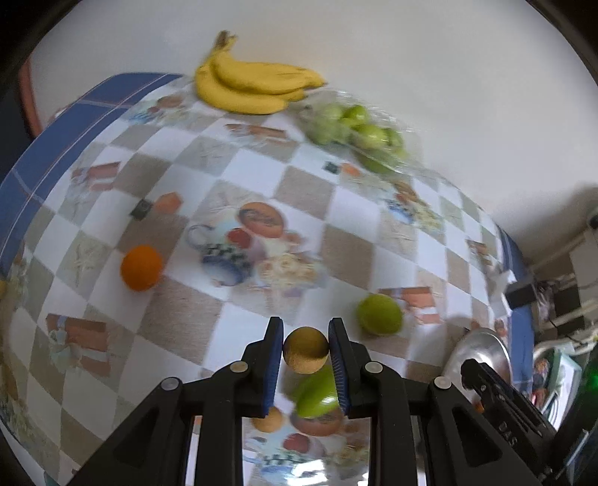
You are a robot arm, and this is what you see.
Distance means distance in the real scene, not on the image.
The distance separating the spot at pixel (364, 85) and the spot at pixel (215, 124) is roughly 0.26 m.
The range offset of the spot at pixel (215, 124) beyond the spot at pixel (236, 377) is 0.20 m.
In this photo, of the spot at pixel (481, 376) and the spot at pixel (364, 85), the one closer to the camera is the spot at pixel (481, 376).
Along the camera's viewing axis, the spot at pixel (412, 236) is 0.29 m out.
The spot at pixel (236, 204) has a depth from the camera of 0.23 m.
Looking through the camera, the spot at pixel (126, 153) is about 0.21 m away.
